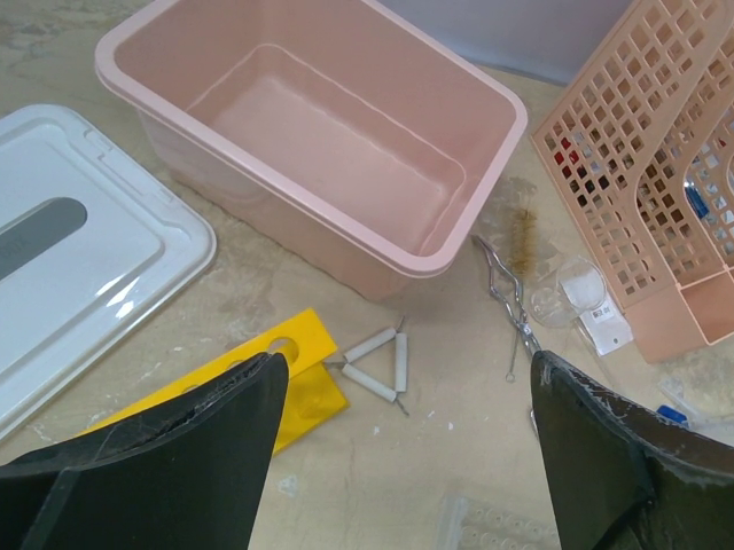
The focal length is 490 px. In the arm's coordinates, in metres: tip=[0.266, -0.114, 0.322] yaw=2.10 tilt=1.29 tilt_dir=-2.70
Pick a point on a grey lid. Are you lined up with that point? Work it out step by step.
Grey lid: pixel (53, 264)
Where the gripper would land, going straight down: (306, 459)
Offset right in the image ≈ -0.217 m
Offset up in the image ≈ 0.138 m
Image right, in the arm's axes = (cos(yaw), sin(yaw)) = (cos(2.10), sin(2.10)) = (-0.505, 0.863)
Image up, in the arm's axes = (-sin(yaw), cos(yaw)) = (-0.863, -0.505)
Move = offset right × image right + offset up × image up = -0.217 × (-0.505, 0.863) + 0.138 × (-0.863, -0.505) = (-0.010, -0.257) m
Target = tip + move = (0.266, -0.114) + (-0.010, -0.257) = (0.256, -0.371) m
Length of the move = √((-0.010)² + (-0.257)²) = 0.257 m
Lined up (within 0.02 m)? 0.257 ≥ 0.02, so no
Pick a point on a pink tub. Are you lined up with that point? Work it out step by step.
Pink tub: pixel (329, 138)
Where the gripper would land, going straight down: (306, 459)
Offset right in the image ≈ -0.014 m (measured parallel to the ground, though from here the point appears right of the landing spot)
Offset up in the image ≈ 0.328 m
Image right, in the arm's axes = (cos(yaw), sin(yaw)) = (cos(2.10), sin(2.10)) = (-0.505, 0.863)
Image up, in the arm's axes = (-sin(yaw), cos(yaw)) = (-0.863, -0.505)
Move = offset right × image right + offset up × image up = -0.014 × (-0.505, 0.863) + 0.328 × (-0.863, -0.505) = (-0.276, -0.178) m
Target = tip + move = (0.266, -0.114) + (-0.276, -0.178) = (-0.010, -0.292) m
Length of the move = √((-0.276)² + (-0.178)²) = 0.328 m
Lined up (within 0.02 m)? 0.328 ≥ 0.02, so no
